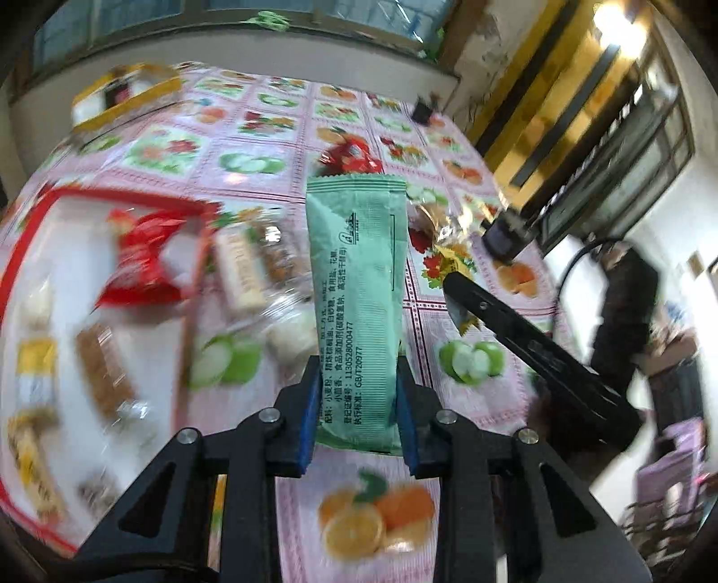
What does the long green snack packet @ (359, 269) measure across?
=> 3.7 centimeters.
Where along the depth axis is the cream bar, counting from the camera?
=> 20.6 centimeters.
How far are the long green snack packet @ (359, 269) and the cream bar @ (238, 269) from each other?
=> 13.2 centimeters.
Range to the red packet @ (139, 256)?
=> 14.2 centimeters.
